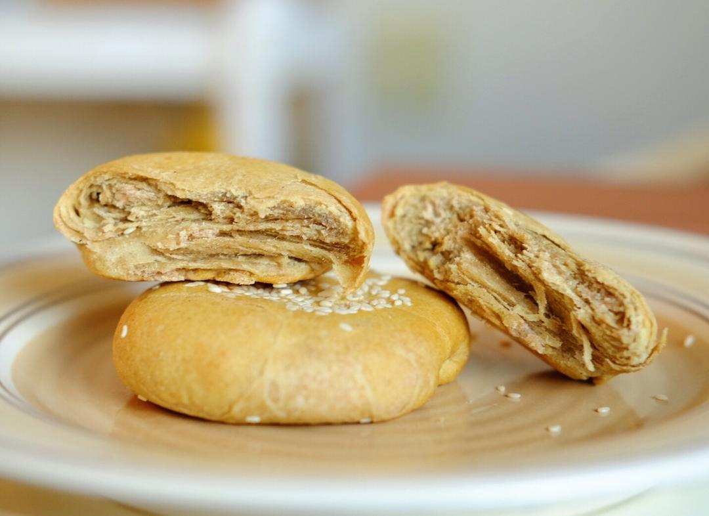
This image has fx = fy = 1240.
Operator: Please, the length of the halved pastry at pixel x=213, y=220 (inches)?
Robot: 3.0 in.
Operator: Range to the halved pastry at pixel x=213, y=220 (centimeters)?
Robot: 29.3 cm.
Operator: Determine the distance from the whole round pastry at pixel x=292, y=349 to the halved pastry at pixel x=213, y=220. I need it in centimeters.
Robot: 4.6 cm.
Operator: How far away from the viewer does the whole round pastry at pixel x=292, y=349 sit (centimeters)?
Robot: 26.4 cm.
